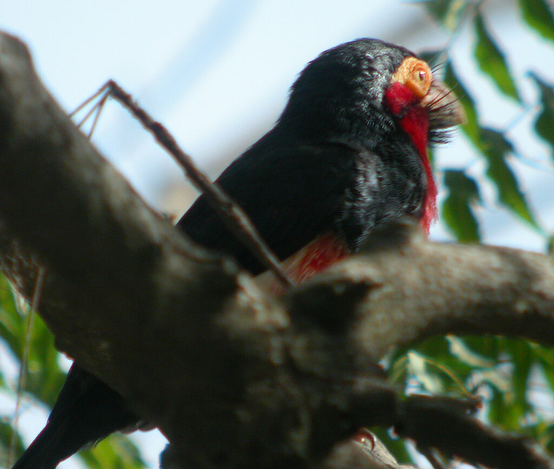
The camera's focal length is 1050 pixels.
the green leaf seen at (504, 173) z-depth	603 mm
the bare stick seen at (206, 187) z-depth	389 mm
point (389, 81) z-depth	659 mm
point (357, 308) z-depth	395 mm
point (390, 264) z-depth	414 mm
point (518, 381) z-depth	571 mm
